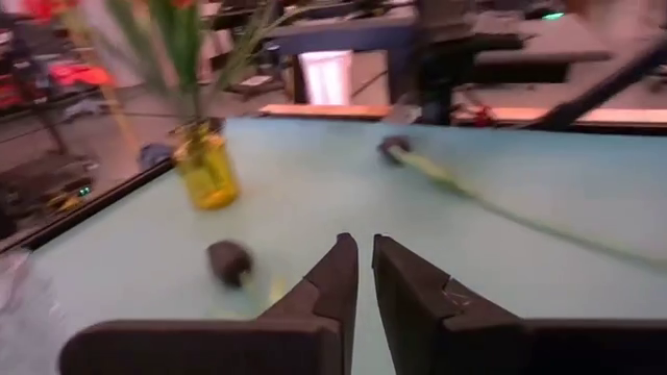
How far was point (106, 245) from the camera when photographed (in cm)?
36.6

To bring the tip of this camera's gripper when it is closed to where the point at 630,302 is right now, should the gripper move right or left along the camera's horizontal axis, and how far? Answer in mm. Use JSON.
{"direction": "right", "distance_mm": 194}

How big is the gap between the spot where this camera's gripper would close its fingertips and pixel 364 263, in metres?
0.20

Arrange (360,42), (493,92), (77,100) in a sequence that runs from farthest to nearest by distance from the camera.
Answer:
(77,100)
(360,42)
(493,92)

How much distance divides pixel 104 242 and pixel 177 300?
0.15 meters

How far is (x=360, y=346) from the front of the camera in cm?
22.9

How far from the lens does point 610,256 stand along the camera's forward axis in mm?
269

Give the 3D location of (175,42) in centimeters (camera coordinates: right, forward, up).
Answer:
(-14.9, 30.9, 13.7)

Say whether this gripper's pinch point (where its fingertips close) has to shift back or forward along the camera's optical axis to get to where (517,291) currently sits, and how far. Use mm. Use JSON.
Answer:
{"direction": "forward", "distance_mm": 143}

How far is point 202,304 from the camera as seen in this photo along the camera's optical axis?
279mm

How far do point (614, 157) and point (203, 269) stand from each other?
1.551ft

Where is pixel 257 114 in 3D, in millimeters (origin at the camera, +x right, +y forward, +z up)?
(-160, 686, 156)

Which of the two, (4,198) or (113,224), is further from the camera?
(4,198)

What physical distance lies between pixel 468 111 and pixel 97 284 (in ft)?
1.65

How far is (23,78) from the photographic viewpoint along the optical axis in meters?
2.53

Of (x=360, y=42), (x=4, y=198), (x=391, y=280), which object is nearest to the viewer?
(x=391, y=280)

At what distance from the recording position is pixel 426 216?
346mm

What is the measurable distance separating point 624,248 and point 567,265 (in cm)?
5.4

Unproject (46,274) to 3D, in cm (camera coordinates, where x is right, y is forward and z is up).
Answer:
(-28.9, 33.3, -8.4)

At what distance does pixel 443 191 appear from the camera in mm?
381

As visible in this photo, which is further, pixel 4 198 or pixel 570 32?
pixel 4 198

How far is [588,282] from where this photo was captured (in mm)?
250

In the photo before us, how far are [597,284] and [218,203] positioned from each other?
374mm

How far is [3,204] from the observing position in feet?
6.79

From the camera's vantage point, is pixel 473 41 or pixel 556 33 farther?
pixel 556 33

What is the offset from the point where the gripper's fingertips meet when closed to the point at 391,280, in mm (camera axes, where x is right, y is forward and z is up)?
(3, -27, -3)

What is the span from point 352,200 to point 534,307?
8.10 inches
